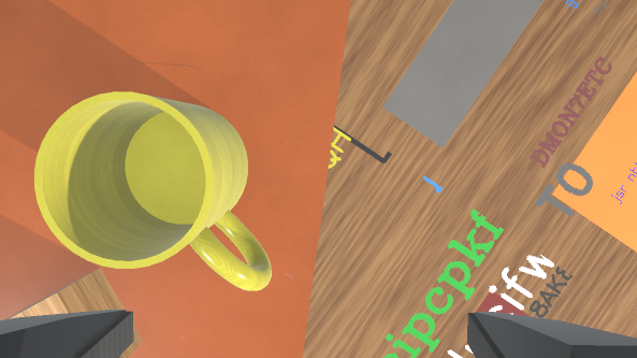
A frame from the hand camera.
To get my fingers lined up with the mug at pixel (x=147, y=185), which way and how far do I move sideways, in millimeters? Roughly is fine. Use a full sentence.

Lining my fingers up with the mug at pixel (x=147, y=185) takes a sideways move of 91 mm left.

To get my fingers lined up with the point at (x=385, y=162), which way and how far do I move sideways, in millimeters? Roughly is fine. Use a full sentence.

Lining my fingers up with the point at (x=385, y=162) takes a sideways move of 34 mm right.

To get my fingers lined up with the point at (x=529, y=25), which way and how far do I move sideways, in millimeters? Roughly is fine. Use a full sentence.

Lining my fingers up with the point at (x=529, y=25) takes a sideways move of 110 mm right.

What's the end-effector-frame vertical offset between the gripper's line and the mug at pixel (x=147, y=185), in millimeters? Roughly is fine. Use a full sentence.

In the gripper's frame, the mug at pixel (x=147, y=185)'s up/down displacement from the approach line is 20 mm up.

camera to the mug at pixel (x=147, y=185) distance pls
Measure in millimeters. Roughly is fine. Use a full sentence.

The camera sees the mug at pixel (x=147, y=185) at a depth of 282 mm.

